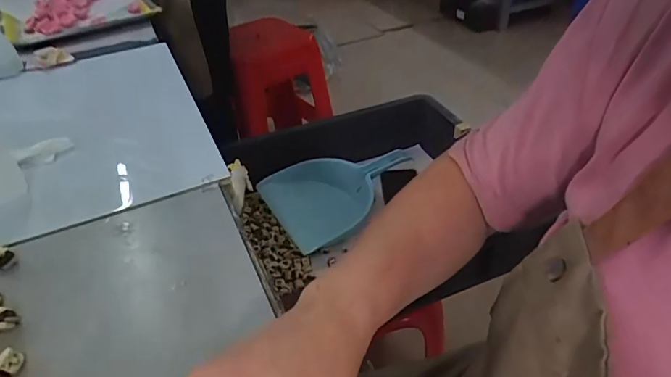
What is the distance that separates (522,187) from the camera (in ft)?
1.044

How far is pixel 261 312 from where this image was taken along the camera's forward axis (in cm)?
32.5

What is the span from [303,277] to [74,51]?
1.687 ft

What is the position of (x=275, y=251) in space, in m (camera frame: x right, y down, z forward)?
(-0.099, 0.105, 0.761)

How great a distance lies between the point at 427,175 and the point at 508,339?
0.457 ft

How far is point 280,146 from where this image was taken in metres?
0.842

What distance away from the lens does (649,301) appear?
0.198 metres

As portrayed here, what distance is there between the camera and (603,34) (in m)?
0.253

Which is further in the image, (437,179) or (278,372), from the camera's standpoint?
(437,179)

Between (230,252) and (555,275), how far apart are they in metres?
0.238

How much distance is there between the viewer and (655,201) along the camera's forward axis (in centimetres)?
20.1

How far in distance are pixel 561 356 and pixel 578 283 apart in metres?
0.038

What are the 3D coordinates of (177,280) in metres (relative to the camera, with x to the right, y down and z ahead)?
(-0.121, 0.070, 0.350)

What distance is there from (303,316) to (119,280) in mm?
198

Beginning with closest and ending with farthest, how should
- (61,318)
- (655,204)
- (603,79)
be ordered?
(655,204) → (603,79) → (61,318)

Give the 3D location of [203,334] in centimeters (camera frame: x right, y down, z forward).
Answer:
(-9.2, 10.2, 32.0)

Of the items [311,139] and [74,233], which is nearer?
[74,233]

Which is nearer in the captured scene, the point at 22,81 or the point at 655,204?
the point at 655,204

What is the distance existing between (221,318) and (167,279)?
0.059 m

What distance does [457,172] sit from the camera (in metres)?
0.349

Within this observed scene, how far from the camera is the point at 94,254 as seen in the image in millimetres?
377

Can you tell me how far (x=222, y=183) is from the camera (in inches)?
17.14

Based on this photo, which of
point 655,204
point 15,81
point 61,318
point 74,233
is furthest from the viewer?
point 15,81
